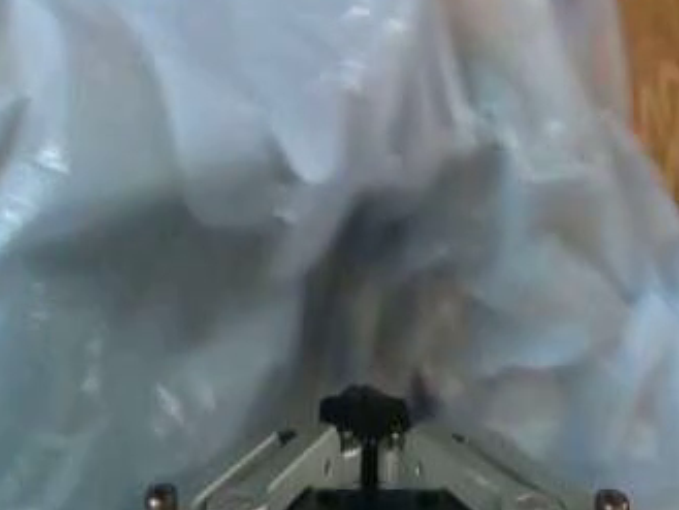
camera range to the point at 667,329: 200 millimetres.
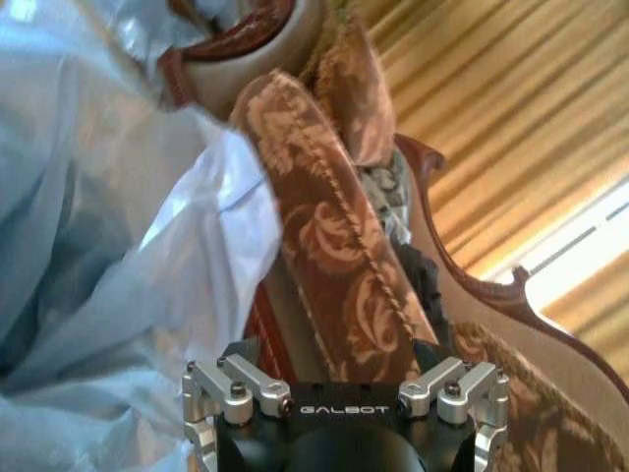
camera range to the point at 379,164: 1361 millimetres.
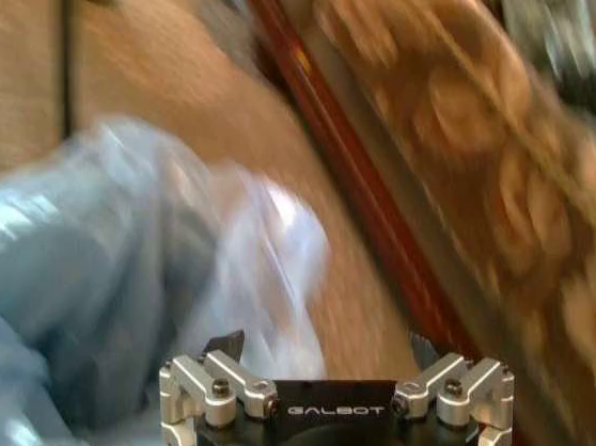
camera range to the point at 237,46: 1053 millimetres.
